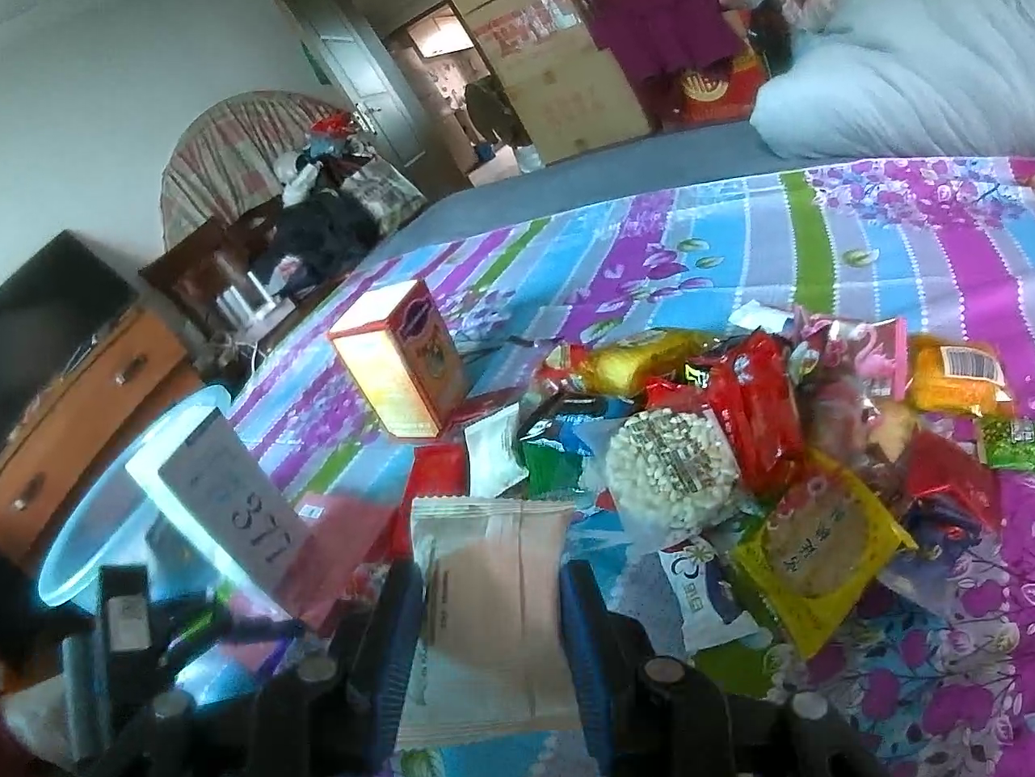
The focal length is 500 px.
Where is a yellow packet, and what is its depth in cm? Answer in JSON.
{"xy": [830, 536], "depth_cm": 19.8}
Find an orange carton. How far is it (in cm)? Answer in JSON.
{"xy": [390, 339], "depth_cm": 40.4}
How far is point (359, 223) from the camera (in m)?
1.882
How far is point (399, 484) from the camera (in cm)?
44.8
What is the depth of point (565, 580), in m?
0.109
